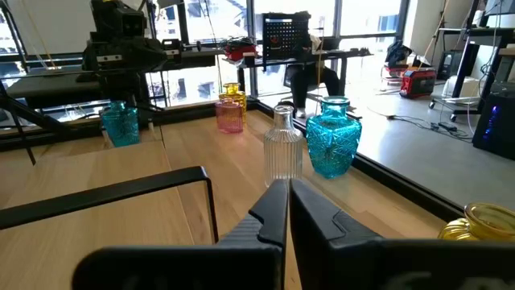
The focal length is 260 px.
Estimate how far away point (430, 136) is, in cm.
269.2
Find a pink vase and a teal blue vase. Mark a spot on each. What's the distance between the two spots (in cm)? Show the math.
Pink vase: pixel (229, 118), depth ~ 63.5 cm
Teal blue vase: pixel (121, 116), depth ~ 54.7 cm
Gap across the image ~ 21.7 cm
Depth gap = 63.5 - 54.7 = 8.8 cm
Straight-line distance = sqrt(gap across the image**2 + depth gap**2) = sqrt(21.7**2 + 8.8**2) = 23.4 cm
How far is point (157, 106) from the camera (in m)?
0.78
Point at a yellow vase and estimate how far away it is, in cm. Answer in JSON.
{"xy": [487, 225], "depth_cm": 18.2}
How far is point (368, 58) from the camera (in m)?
4.67
